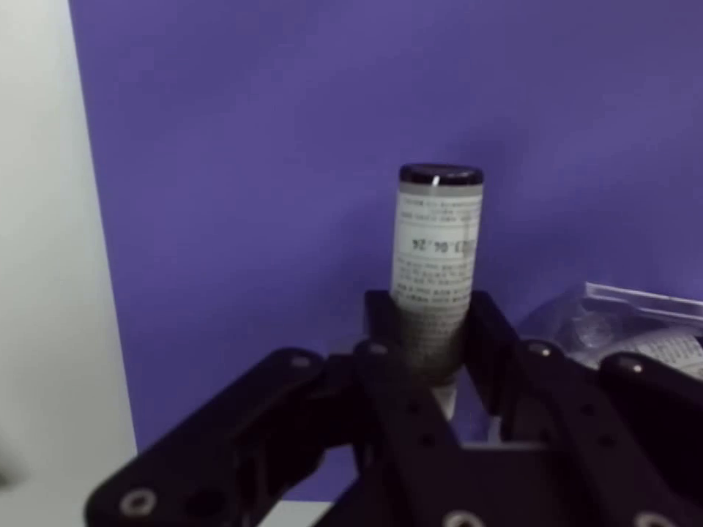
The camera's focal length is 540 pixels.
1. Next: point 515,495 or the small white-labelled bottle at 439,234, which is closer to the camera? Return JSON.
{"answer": "point 515,495"}
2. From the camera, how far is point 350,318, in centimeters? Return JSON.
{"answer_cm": 23}
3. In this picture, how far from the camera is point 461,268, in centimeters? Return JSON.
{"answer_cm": 15}
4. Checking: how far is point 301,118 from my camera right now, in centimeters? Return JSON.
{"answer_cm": 20}
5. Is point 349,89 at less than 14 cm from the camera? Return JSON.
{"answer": false}
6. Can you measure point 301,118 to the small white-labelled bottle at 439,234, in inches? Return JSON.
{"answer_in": 3}
